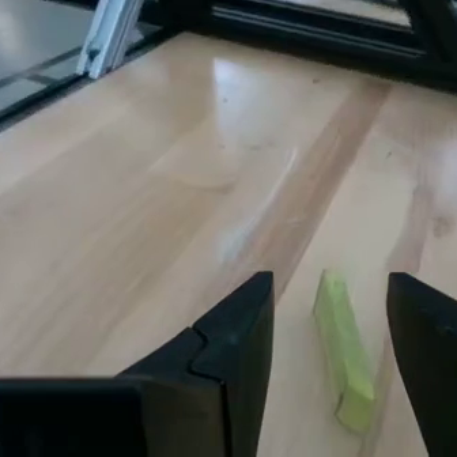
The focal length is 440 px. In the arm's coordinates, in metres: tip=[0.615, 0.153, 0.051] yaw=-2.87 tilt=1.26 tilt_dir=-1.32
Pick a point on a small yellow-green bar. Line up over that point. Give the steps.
Small yellow-green bar: at (343, 355)
Spot straight below the gripper: (310, 394)
Offset right in the image: about 0.008 m
Offset up in the image: about 0.002 m
Image right, in the arm's axes = (cos(yaw), sin(yaw)) = (cos(-2.87), sin(-2.87)) = (-0.963, -0.268)
Image up, in the arm's axes = (-sin(yaw), cos(yaw)) = (0.268, -0.963)
Move = offset right * image right + offset up * image up = 0.008 * (-0.963, -0.268) + 0.002 * (0.268, -0.963) = (-0.007, -0.004) m
Goal = tip + move = (0.615, 0.153) + (-0.007, -0.004) = (0.608, 0.149) m
Length of the move = sqrt((-0.007)^2 + (-0.004)^2) = 0.008 m
Lined up already (within 0.02 m)? 0.008 < 0.02, so yes
